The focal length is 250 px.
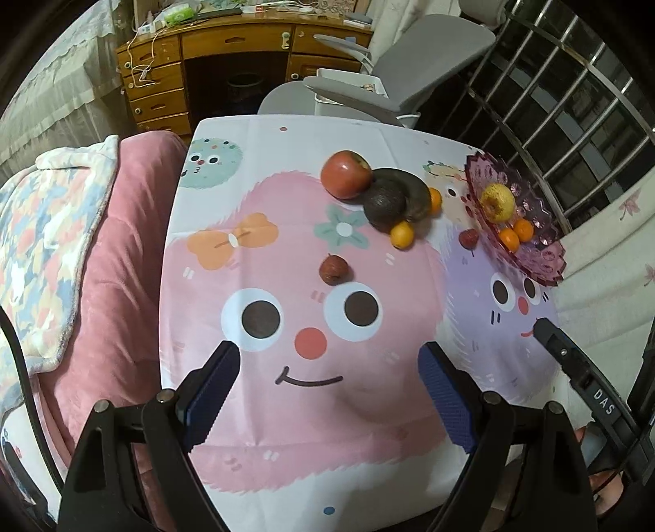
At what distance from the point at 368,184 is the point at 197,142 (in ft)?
0.945

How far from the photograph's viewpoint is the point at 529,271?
273mm

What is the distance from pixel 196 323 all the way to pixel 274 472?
0.179 meters

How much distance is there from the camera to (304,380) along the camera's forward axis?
24.3 cm

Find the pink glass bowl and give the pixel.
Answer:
(544, 266)

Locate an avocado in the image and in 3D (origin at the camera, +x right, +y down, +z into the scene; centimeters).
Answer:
(384, 204), at (6.8, -8.6, 28.4)

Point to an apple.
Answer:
[346, 174]

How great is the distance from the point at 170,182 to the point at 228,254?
0.440 metres

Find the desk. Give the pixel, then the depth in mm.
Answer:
(286, 429), 221 mm

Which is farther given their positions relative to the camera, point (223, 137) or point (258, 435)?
point (223, 137)

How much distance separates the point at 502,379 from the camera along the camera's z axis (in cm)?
28.2

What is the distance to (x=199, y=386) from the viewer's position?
77 mm

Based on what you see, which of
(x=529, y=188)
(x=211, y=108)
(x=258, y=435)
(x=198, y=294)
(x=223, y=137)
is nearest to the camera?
(x=258, y=435)

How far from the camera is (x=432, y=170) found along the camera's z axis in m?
0.409

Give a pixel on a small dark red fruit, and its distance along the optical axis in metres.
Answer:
[334,269], 0.270 metres

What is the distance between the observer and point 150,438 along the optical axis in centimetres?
4.9

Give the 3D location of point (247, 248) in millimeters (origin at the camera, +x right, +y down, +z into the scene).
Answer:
(-92, -34, 285)

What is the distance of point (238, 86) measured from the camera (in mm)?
1086

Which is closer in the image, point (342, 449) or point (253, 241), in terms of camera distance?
point (342, 449)

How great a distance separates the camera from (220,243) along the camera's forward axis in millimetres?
281

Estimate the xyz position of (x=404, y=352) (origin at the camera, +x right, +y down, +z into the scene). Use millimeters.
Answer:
(90, 86, 273)

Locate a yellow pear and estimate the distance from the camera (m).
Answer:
[497,202], 0.333 m

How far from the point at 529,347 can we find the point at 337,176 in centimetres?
40.8
